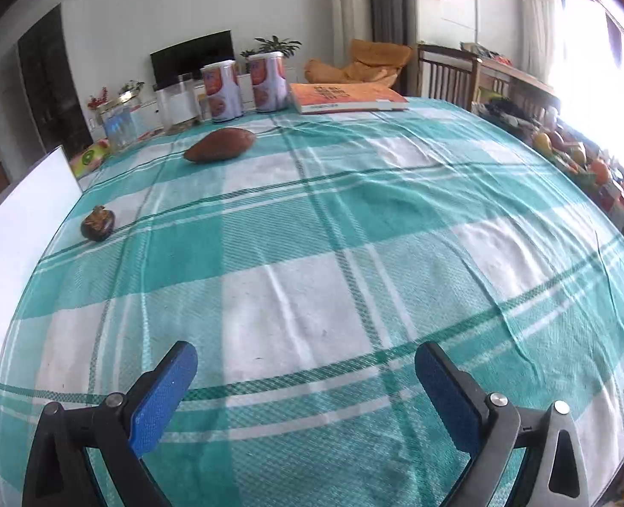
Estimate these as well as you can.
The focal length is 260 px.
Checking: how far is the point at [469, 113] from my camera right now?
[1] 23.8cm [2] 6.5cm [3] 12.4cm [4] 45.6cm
[4]
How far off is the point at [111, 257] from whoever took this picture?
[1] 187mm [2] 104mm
[1]
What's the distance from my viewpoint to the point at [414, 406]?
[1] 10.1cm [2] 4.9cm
[1]
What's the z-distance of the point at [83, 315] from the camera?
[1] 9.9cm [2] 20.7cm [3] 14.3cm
[3]
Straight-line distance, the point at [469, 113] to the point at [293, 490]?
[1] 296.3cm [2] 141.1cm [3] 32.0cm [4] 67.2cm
[4]
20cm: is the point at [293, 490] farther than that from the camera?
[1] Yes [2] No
[2]
